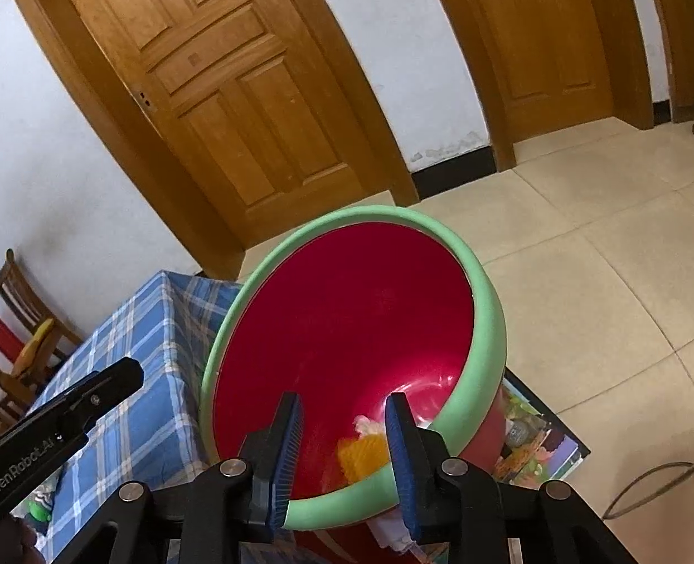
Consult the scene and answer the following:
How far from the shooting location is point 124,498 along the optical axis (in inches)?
2.20

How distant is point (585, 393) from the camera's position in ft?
1.815

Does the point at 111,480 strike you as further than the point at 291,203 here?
No

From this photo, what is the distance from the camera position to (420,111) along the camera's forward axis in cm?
110.8

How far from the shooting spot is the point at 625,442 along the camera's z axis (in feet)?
1.429

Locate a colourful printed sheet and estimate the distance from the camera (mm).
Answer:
(537, 439), 321 mm

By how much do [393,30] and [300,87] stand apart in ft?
1.484

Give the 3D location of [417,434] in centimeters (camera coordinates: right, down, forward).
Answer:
(2.0, 4.3, 9.0)

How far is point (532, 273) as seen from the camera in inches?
33.00

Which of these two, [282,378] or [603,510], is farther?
[603,510]

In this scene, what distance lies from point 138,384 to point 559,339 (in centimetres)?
79.2

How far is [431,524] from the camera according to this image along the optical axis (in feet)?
0.197

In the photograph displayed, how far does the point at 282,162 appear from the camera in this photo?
1425mm

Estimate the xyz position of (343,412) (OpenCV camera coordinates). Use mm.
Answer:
(-5, 156, 394)

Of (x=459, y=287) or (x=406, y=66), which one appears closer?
(x=459, y=287)

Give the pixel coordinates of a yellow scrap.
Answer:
(364, 458)

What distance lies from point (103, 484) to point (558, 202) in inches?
50.42

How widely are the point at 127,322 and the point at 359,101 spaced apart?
40.12 inches

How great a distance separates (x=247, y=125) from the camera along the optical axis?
1.303 meters
